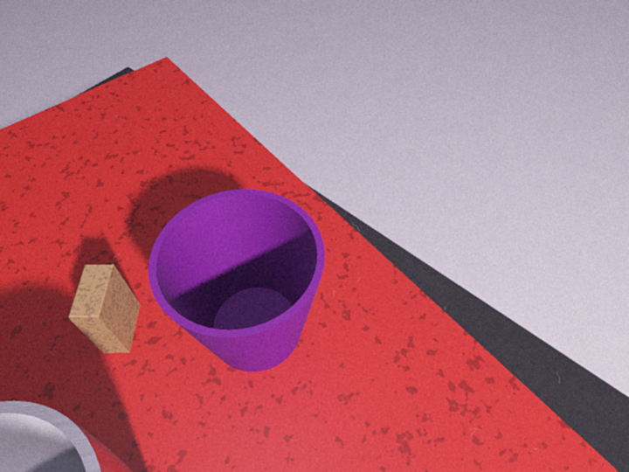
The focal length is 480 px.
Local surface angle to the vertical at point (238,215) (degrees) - 10 degrees
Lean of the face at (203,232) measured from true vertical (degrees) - 9 degrees
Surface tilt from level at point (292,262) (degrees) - 80 degrees
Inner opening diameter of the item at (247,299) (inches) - 3.3 inches
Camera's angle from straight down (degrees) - 35 degrees
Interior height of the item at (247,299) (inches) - 3.3 inches
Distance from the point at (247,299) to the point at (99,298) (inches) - 3.8 inches
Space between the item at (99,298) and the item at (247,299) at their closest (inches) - 1.6 inches
